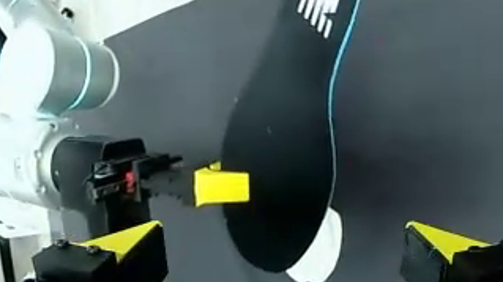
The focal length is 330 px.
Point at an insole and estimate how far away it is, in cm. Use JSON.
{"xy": [289, 109], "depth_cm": 24.1}
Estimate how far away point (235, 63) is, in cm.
63.3
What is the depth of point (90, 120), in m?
0.76
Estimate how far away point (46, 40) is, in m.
0.30
